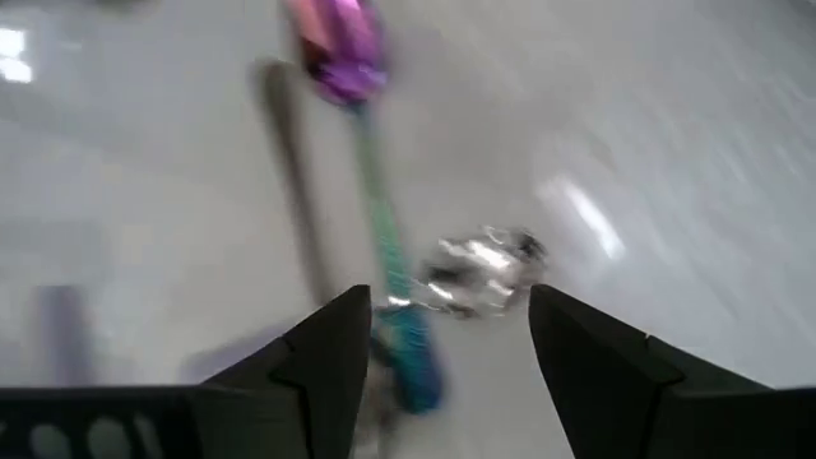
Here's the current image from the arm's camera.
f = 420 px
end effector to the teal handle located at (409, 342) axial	5 centimeters
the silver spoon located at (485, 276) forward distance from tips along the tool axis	6 centimeters
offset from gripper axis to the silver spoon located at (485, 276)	2 centimeters right, 2 centimeters down
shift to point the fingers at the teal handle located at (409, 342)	1 centimeter left and 5 centimeters down
